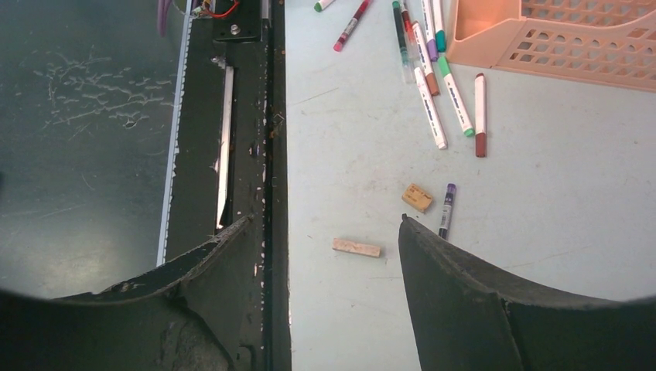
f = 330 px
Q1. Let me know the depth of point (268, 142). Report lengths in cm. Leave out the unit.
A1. 44.4

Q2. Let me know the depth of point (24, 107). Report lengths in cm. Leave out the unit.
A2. 46.4

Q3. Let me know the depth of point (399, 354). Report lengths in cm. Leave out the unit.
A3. 36.1

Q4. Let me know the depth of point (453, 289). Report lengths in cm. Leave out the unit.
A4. 8.4

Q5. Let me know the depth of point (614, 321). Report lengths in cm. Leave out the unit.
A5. 4.1

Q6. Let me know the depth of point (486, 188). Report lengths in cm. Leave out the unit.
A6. 41.5

